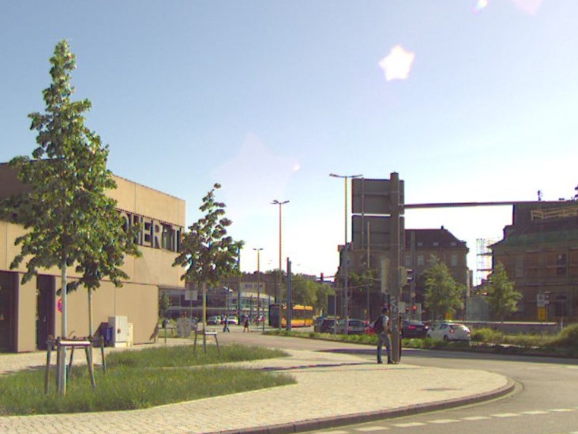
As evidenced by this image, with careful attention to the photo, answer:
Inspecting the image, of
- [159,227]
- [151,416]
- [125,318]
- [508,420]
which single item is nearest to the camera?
[151,416]

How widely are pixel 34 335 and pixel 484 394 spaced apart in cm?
1948

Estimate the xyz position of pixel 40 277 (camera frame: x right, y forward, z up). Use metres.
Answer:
(-9.73, 29.37, -2.24)

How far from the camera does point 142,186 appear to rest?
3817 cm

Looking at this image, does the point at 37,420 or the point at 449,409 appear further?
the point at 449,409

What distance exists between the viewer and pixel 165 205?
40.8 m

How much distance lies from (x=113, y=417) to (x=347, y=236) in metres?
18.0

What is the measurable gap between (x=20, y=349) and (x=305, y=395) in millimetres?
15658

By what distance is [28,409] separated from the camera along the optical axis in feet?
35.9

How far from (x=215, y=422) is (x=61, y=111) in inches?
264

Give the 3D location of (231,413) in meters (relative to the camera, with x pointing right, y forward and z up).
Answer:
(-0.79, 10.54, -2.57)

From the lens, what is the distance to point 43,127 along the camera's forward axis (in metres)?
13.4

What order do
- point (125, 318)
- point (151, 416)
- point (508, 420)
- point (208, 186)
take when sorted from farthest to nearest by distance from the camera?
point (125, 318)
point (208, 186)
point (508, 420)
point (151, 416)

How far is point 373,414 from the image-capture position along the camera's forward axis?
11.2 meters

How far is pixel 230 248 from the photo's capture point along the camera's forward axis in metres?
26.8

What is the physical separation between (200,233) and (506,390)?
13695 millimetres

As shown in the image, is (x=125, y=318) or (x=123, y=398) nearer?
(x=123, y=398)

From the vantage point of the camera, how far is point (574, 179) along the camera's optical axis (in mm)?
31253

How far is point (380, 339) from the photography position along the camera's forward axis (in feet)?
86.1

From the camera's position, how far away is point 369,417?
436 inches

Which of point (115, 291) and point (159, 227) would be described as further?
point (159, 227)

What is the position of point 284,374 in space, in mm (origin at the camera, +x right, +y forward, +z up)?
(-115, 17798, -3437)

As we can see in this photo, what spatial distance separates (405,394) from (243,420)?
14.4ft
